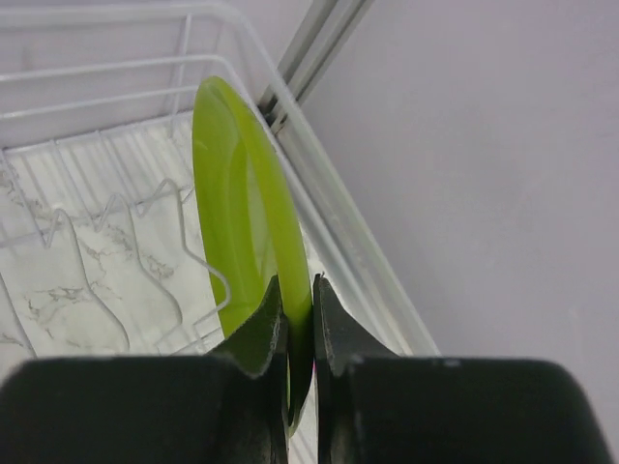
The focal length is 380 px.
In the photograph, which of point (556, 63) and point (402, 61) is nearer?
point (556, 63)

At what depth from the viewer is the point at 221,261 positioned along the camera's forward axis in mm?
228

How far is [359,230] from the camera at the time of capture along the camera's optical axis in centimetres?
39.6

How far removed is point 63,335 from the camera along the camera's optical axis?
245mm

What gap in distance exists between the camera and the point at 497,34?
9.24 inches

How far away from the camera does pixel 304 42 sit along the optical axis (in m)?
0.330

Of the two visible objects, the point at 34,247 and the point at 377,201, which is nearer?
the point at 34,247

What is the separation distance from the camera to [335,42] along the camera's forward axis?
12.75 inches

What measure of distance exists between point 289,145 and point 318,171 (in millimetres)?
46

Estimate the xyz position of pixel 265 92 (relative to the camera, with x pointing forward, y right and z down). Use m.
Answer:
(0.391, -0.044, -0.146)

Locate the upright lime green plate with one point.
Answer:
(237, 193)

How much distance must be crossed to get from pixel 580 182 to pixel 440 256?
0.126 m

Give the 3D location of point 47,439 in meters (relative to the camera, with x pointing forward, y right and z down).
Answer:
(0.030, -0.021, 0.017)

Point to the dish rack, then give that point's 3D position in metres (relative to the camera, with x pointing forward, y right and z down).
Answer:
(116,68), at (0.252, -0.129, -0.111)

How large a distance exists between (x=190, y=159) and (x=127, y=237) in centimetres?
8.8

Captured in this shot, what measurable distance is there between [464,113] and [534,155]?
5.6 cm

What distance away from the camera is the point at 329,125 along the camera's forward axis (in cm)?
37.5

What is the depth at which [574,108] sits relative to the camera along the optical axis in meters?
0.220

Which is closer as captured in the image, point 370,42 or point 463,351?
point 370,42
